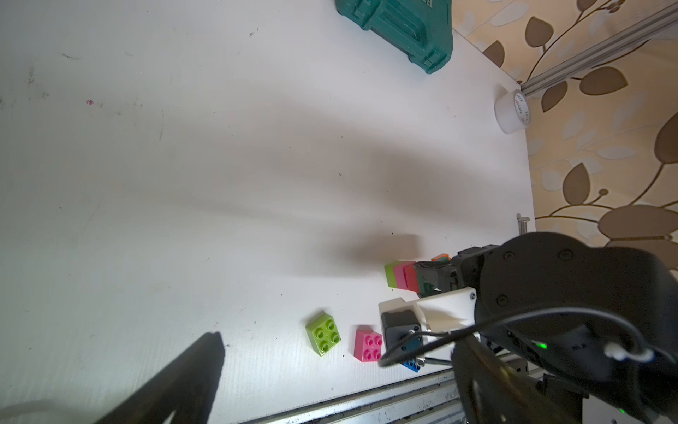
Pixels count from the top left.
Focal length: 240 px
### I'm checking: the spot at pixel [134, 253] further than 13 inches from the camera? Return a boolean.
false

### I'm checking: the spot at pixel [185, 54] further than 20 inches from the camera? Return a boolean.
false

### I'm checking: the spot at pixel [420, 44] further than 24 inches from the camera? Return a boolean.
false

